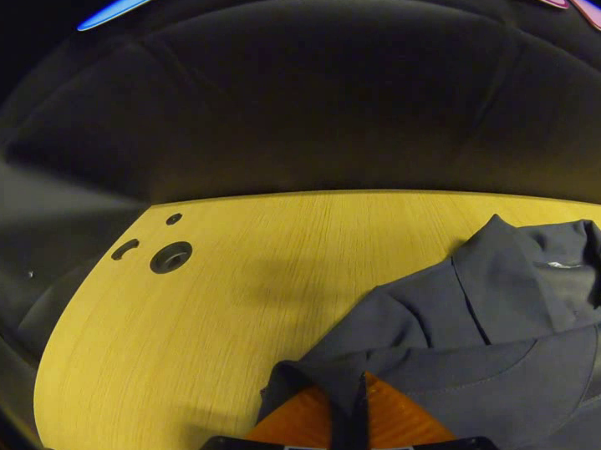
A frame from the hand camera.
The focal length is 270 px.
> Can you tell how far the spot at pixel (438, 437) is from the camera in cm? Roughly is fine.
~5 centimetres.
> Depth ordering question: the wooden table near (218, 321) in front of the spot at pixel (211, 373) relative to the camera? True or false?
False.
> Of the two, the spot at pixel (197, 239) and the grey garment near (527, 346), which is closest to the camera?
The grey garment near (527, 346).
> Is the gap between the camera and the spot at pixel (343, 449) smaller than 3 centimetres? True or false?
False.
